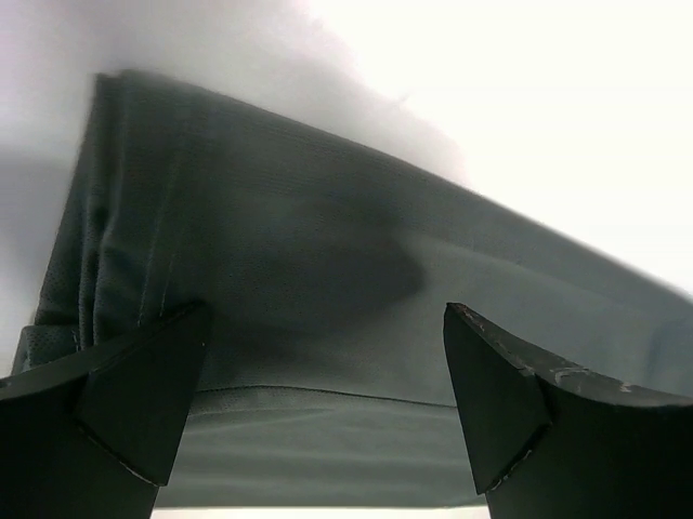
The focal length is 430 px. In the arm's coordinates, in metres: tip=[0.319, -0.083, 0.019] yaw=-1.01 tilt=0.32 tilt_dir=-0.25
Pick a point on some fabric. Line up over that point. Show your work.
Fabric: pixel (328, 251)
Spot straight below the gripper: (320, 304)
Gap right in the image: about 0.004 m
Gap up in the image: about 0.022 m
Image right, in the arm's axes = (cos(yaw), sin(yaw)) = (cos(-1.01), sin(-1.01)) = (0.532, -0.847)
Image up, in the arm's axes = (-sin(yaw), cos(yaw)) = (0.847, 0.532)
Move = gap right * image right + gap up * image up = 0.004 * (0.532, -0.847) + 0.022 * (0.847, 0.532) = (0.021, 0.008) m
New position = tip + move = (0.319, -0.083) + (0.021, 0.008) = (0.340, -0.075) m
Distance to move = sqrt(0.021^2 + 0.008^2) = 0.022 m
Already lined up (within 0.02 m)? 0.022 >= 0.02, so no
